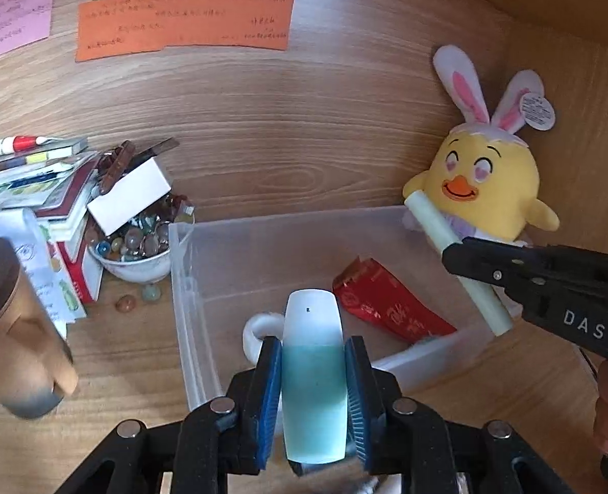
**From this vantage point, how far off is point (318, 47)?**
approx. 27.7 cm

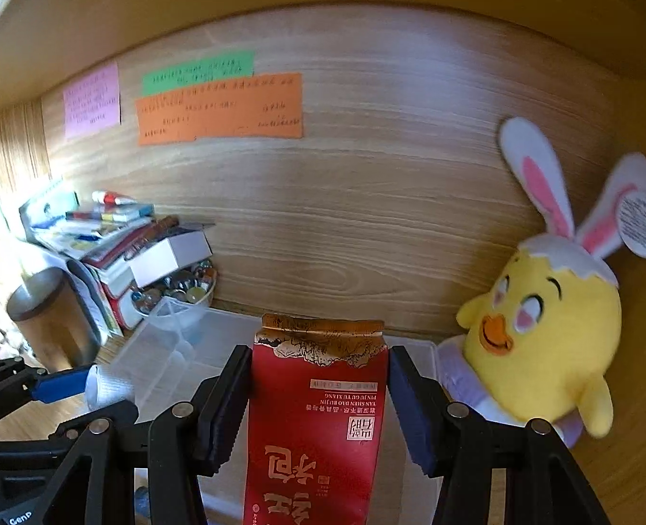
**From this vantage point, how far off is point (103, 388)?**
approx. 13.8 cm

